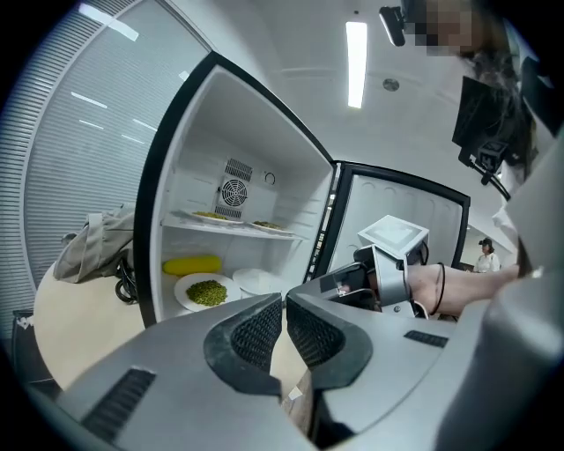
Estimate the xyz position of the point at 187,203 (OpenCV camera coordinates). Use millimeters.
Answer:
(-254, -62, 304)

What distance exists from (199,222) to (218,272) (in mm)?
219

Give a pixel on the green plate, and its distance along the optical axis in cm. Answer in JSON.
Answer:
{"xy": [205, 291], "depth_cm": 25.8}

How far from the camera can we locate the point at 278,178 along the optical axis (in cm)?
49.8

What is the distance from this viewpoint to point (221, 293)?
0.27 metres

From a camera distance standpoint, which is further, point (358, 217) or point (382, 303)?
point (358, 217)

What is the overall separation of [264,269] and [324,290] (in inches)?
15.73

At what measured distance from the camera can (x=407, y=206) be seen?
276 millimetres

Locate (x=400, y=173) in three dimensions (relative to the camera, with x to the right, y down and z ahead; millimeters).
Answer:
(318, -146, 279)

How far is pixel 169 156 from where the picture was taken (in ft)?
0.38

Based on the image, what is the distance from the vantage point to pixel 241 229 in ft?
0.92

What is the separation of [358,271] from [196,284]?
0.33 meters

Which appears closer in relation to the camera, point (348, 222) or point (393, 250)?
point (393, 250)

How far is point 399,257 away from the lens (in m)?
0.10

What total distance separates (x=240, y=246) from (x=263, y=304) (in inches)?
15.41

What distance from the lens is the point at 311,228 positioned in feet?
1.31

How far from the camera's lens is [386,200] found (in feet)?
1.00

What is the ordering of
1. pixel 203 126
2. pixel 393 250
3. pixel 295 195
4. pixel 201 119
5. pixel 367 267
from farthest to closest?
pixel 295 195
pixel 203 126
pixel 201 119
pixel 367 267
pixel 393 250
